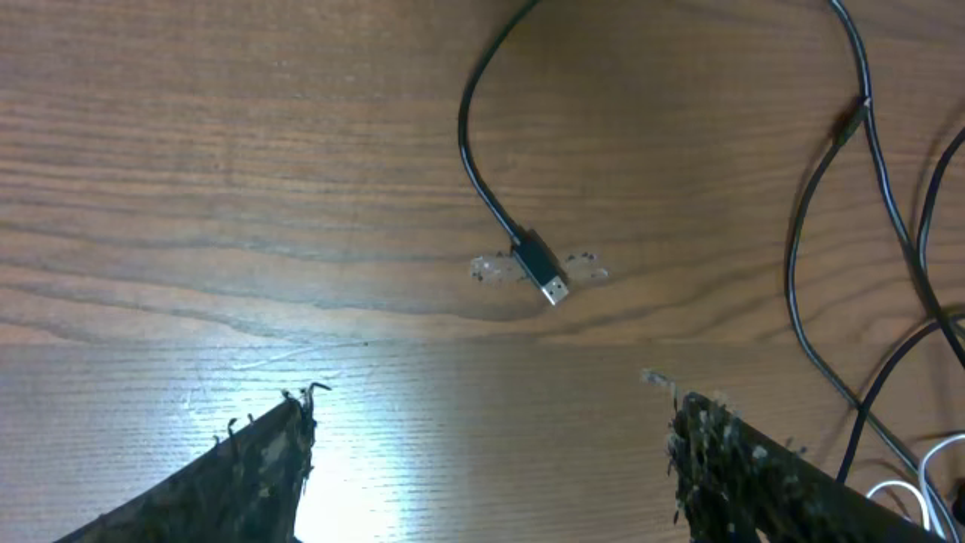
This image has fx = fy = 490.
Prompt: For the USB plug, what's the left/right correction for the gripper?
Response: Right: 1.2 inches

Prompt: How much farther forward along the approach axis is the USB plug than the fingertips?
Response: 7.2 inches

